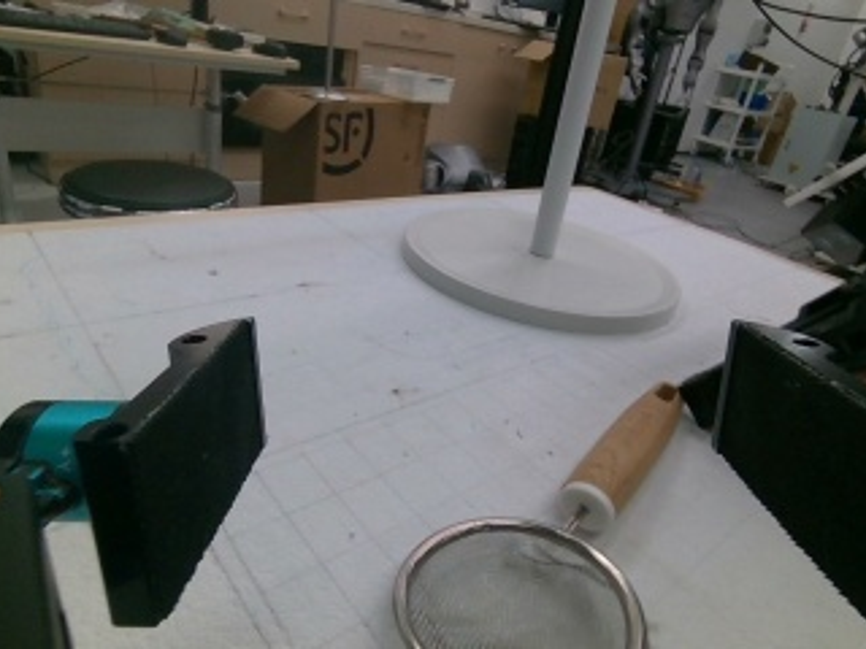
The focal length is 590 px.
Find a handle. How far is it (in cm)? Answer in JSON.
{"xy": [607, 479], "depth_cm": 21.7}
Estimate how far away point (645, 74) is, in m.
3.32
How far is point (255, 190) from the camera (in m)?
2.59
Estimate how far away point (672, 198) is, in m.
3.60
